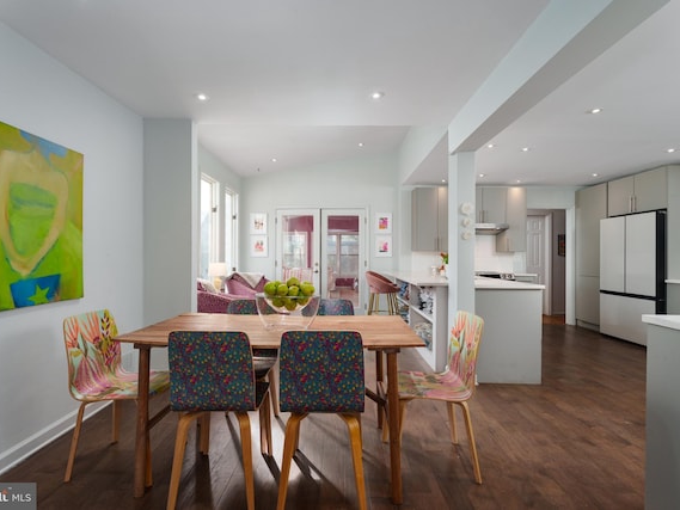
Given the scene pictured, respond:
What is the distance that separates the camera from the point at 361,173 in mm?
6970

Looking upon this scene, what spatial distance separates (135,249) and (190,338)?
2.05m

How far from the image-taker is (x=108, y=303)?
2929 mm

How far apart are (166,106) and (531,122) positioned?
313cm

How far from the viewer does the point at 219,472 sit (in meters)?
2.03

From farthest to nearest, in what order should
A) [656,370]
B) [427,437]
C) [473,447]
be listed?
[427,437], [473,447], [656,370]

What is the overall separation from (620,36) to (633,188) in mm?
4486

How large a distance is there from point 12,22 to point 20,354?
180 centimetres

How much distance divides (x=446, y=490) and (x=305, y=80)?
261cm

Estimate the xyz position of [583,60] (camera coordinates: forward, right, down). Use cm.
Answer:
(190, 121, -96)

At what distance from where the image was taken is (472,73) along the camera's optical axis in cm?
255

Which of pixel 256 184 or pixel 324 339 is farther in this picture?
pixel 256 184

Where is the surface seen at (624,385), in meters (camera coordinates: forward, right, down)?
(3.47, 2.58, 1.18)

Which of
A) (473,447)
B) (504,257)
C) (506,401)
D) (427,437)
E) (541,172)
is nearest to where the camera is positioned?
(473,447)

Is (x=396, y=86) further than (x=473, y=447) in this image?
Yes

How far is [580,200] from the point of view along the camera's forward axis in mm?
6212

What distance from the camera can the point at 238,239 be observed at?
6.78 m

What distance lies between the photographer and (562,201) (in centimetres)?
634

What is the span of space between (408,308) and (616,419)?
2550 millimetres

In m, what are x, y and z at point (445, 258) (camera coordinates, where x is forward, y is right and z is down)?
(5.03, 1.39, 0.05)

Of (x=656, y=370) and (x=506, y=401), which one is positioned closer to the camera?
(x=656, y=370)

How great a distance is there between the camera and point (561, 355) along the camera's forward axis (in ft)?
14.7

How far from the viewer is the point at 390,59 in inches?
92.5
